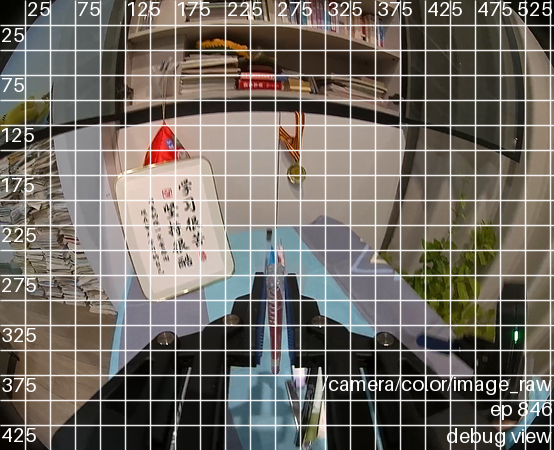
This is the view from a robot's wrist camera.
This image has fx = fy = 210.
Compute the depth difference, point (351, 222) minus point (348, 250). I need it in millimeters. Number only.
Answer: 347
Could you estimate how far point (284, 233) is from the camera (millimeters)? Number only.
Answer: 565
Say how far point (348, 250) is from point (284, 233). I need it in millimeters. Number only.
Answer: 173
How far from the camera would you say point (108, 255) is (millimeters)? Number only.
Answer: 591
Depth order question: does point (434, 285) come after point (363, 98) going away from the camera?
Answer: No
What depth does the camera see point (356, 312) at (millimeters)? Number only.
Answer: 340
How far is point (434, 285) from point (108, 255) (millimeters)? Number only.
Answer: 1128
